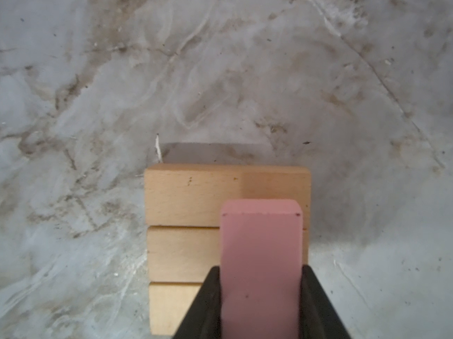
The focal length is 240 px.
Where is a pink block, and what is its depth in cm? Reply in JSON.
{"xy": [260, 225], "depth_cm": 8.4}
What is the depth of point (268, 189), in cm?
10.5
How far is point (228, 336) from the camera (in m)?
0.09
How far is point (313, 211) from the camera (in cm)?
12.1
